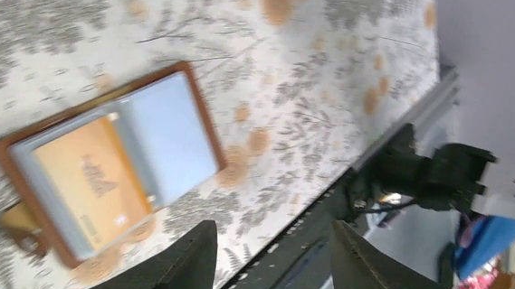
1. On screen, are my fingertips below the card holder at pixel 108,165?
Yes.
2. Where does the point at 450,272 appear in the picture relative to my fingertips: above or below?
In the picture, the point at 450,272 is below the fingertips.
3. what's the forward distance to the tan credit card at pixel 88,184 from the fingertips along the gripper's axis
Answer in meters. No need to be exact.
Around 0.09 meters forward.
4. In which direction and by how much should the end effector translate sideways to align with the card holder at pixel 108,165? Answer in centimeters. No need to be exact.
12 centimeters left, roughly.
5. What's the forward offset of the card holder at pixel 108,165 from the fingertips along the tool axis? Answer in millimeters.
102 millimeters more.
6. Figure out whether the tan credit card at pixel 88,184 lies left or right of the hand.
That's left.
